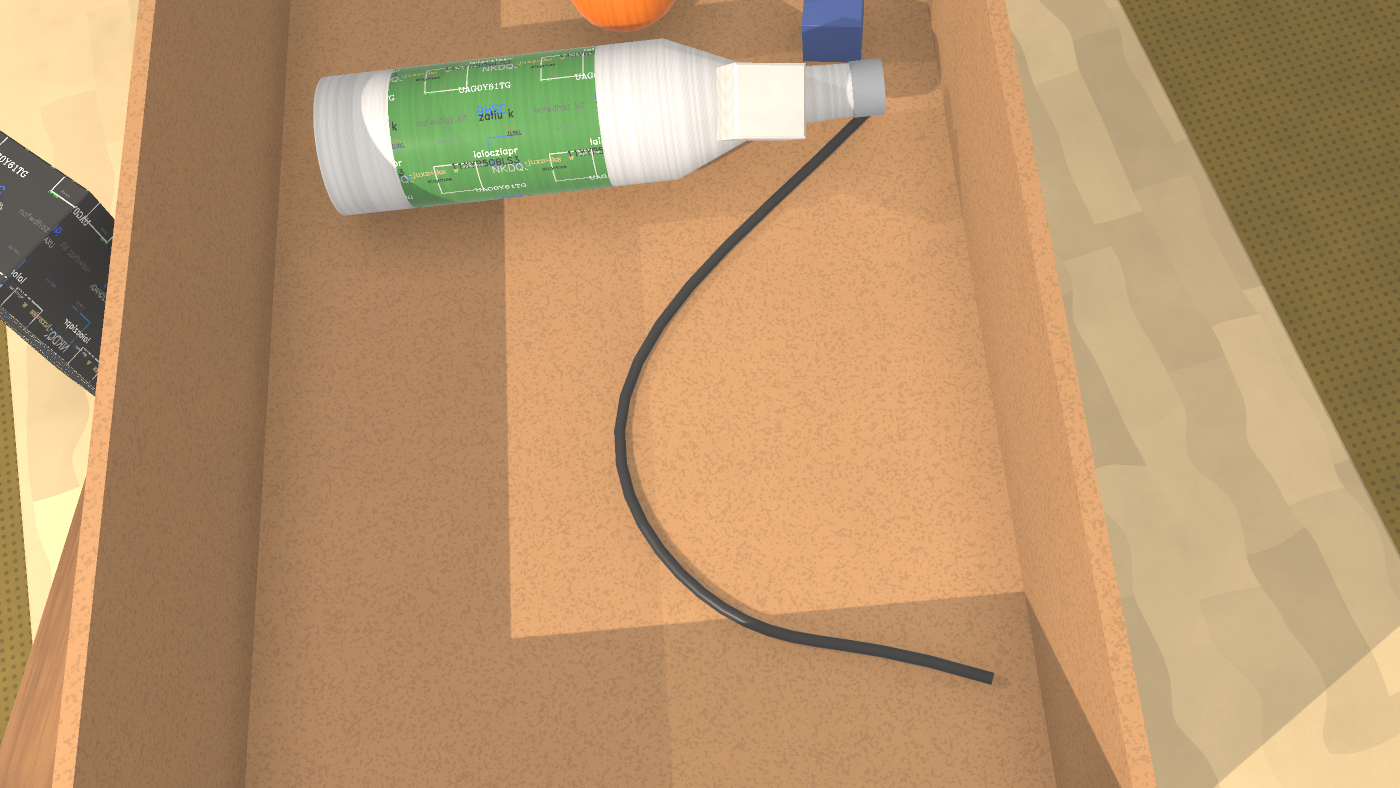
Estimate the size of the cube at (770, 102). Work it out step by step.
Physical size ≈ 4.5 cm
Endpoints: (718, 102), (805, 102)
Apparent size = 805 − 718 = 87 px
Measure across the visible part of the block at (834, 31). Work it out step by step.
Physical size ≈ 3.3 cm
Endpoints: (802, 31), (862, 31)
Apparent size = 862 − 802 = 60 px
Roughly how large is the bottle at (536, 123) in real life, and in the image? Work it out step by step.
Physical size ≈ 21.2 cm
Endpoints: (316, 148), (717, 103)
Apparent size = √((717 − 316)² + (148 − 103)²) = 404 px
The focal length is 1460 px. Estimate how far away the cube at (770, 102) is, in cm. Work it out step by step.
Distance = focal length × physical size / apparent size = 1460 × 4.5 / 87 = 75.5 cm
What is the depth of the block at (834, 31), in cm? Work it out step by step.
Distance = focal length × physical size / apparent size = 1460 × 3.3 / 60 = 80.3 cm
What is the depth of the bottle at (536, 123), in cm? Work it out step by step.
Distance = focal length × physical size / apparent size = 1460 × 21.2 / 404 = 76.6 cm
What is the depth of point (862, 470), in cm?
74.3
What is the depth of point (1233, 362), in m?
0.753
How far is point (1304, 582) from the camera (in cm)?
70.4
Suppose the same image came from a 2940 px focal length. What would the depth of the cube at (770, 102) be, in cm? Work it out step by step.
Distance = focal length × physical size / apparent size = 2940 × 4.5 / 87 = 152.1 cm
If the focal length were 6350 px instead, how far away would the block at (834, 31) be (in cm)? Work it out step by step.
Distance = focal length × physical size / apparent size = 6350 × 3.3 / 60 = 349.2 cm
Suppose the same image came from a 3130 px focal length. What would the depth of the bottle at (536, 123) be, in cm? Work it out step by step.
Distance = focal length × physical size / apparent size = 3130 × 21.2 / 404 = 164.2 cm
